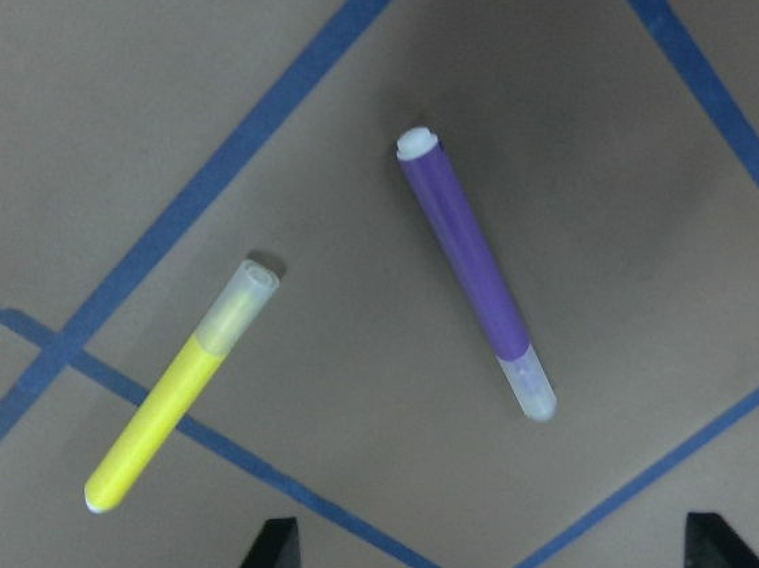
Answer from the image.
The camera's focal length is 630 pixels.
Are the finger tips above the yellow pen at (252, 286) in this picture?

No

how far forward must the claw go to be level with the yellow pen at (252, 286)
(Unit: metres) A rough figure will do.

0.07 m

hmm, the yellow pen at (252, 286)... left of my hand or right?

Left

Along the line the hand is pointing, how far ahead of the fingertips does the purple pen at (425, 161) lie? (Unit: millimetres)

63 mm

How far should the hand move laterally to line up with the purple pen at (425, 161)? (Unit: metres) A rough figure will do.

0.02 m to the left

